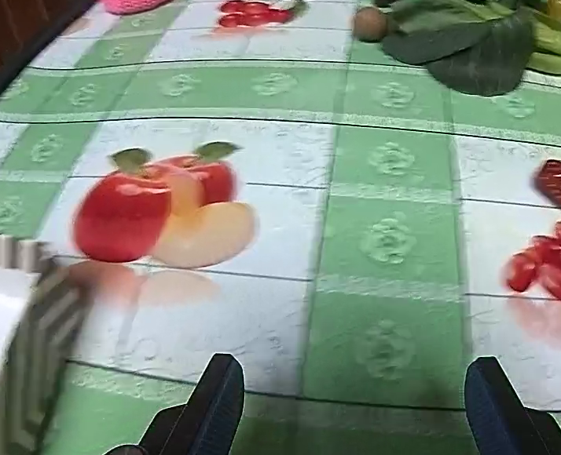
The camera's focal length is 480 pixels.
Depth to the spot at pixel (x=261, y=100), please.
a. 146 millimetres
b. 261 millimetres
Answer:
b
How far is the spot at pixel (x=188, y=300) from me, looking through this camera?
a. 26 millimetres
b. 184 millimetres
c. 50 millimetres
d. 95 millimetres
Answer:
b
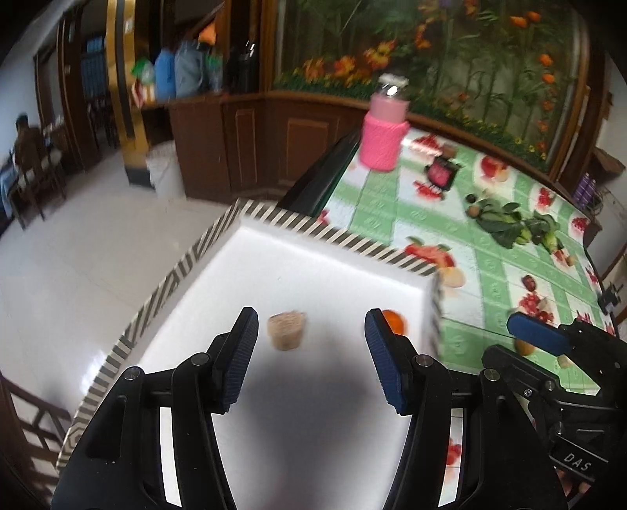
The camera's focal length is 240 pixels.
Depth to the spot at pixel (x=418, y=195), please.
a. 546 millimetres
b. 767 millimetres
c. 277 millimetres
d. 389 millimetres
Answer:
d
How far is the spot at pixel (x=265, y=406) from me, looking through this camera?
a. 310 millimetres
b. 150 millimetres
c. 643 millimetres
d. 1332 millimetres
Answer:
b
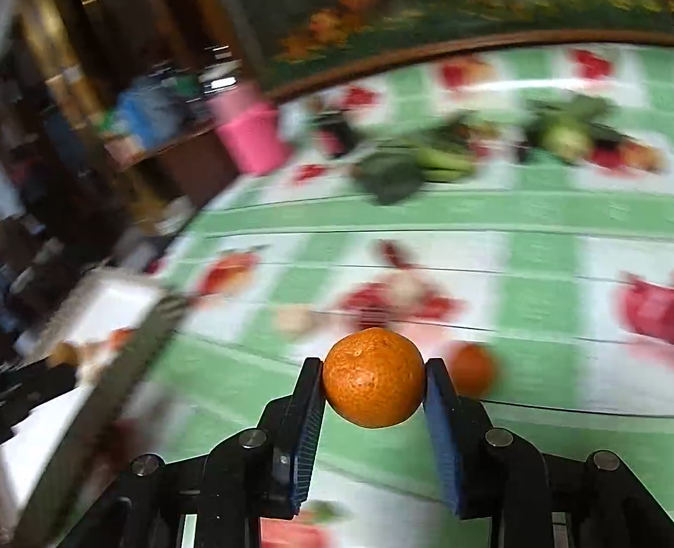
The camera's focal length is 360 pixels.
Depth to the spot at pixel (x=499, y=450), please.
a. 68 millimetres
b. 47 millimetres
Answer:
a
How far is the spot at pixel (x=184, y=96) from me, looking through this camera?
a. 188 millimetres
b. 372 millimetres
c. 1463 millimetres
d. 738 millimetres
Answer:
c
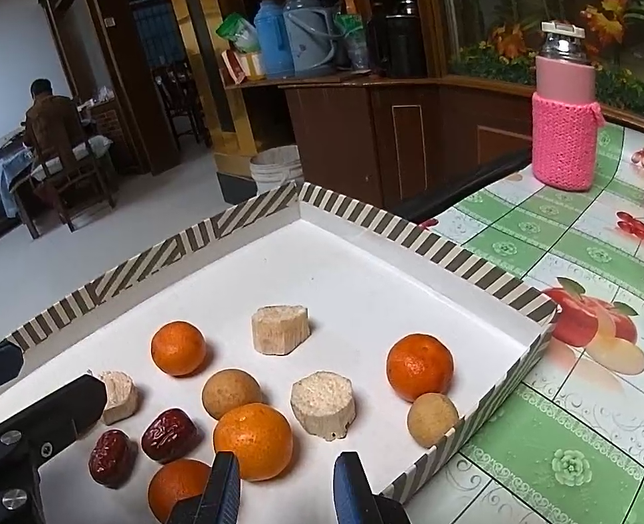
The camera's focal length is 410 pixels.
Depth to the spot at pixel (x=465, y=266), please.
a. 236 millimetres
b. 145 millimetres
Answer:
a
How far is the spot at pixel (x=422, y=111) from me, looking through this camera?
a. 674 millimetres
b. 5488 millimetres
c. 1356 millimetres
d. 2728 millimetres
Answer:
c
